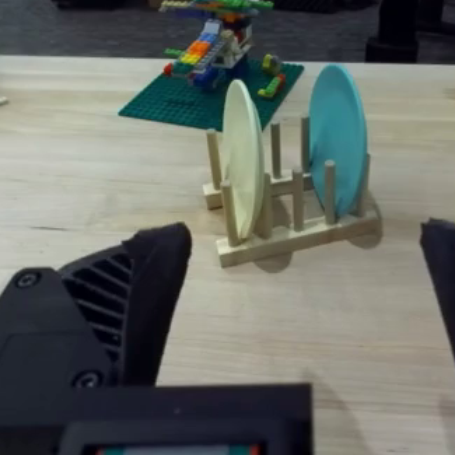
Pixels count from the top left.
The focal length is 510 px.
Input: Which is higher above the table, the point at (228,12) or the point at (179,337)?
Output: the point at (228,12)
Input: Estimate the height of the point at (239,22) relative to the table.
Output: about 0.071 metres
